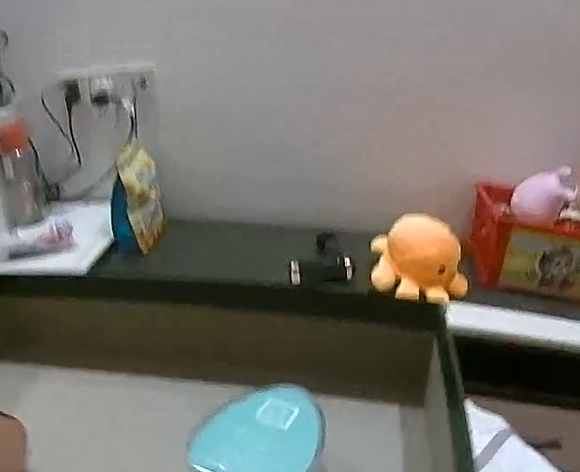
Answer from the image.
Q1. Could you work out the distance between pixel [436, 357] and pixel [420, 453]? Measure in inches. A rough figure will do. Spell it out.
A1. two inches

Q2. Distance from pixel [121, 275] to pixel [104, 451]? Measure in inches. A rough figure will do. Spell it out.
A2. four inches

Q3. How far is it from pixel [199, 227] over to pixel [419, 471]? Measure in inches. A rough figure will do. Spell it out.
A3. forty-two inches

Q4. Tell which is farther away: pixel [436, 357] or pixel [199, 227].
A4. pixel [199, 227]

